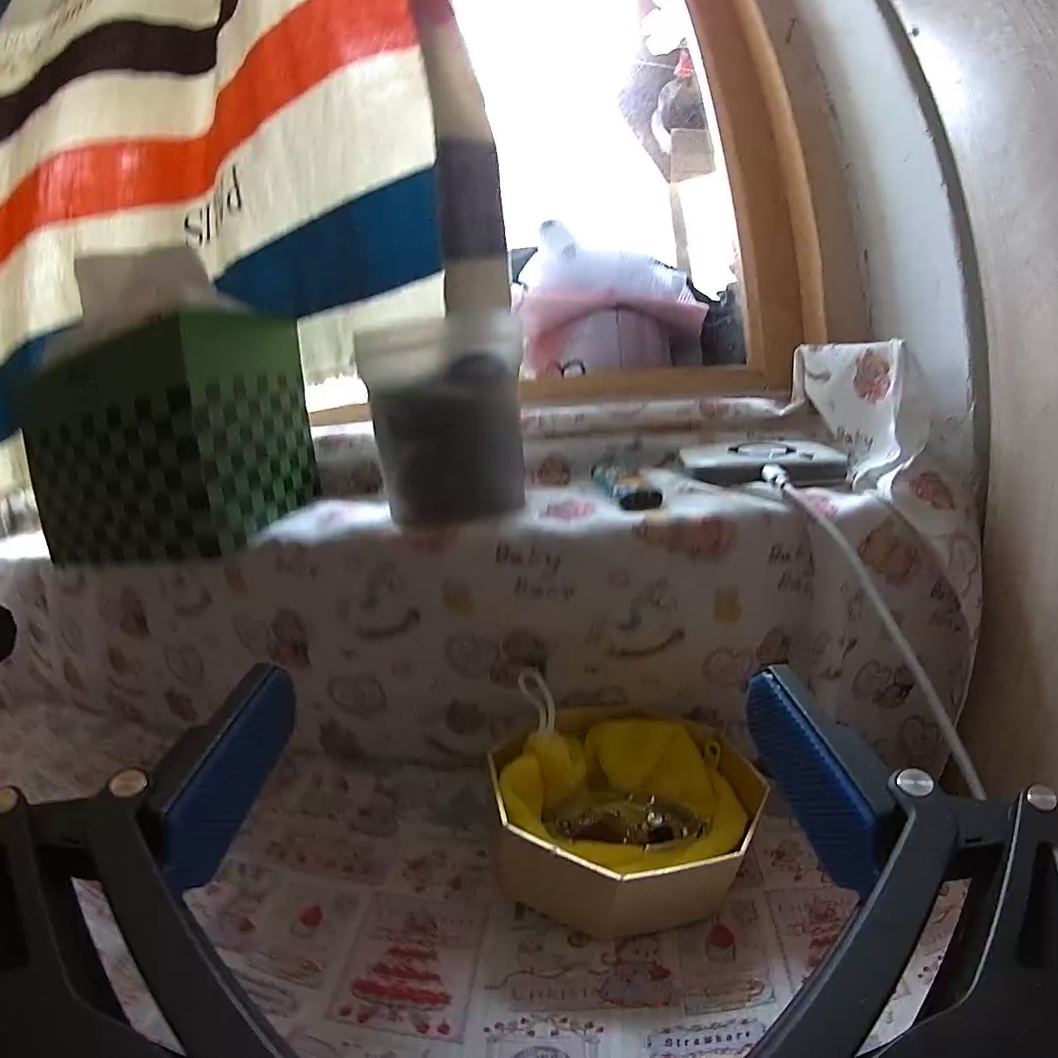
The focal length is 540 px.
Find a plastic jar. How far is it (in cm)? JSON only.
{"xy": [441, 380], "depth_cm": 25.2}
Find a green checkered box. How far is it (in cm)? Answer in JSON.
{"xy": [166, 442], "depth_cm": 22.9}
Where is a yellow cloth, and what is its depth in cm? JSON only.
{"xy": [650, 757], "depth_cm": 23.8}
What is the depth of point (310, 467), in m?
0.353
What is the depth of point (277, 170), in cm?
25.6
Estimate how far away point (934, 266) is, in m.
0.222
